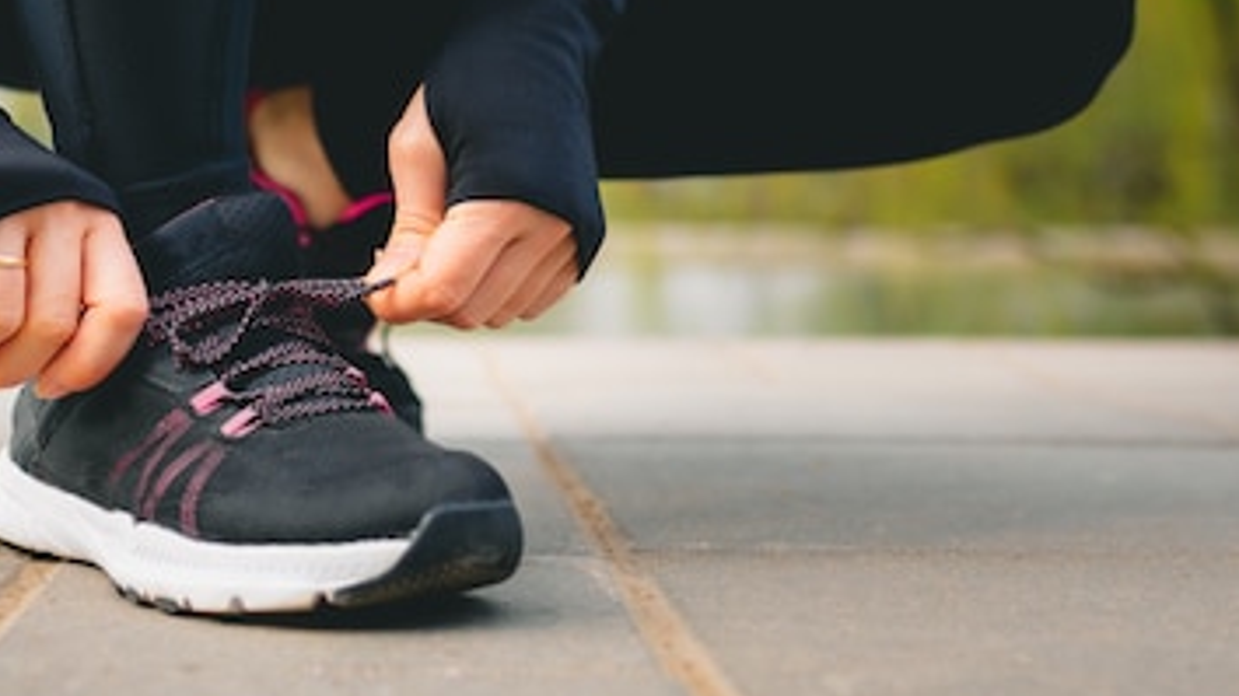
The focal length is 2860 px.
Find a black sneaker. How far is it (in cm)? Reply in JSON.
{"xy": [246, 449], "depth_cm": 106.9}
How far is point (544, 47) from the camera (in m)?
1.14
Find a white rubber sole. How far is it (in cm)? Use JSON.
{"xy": [183, 557], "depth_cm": 105.1}
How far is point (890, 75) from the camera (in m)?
1.40
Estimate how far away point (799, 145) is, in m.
1.44
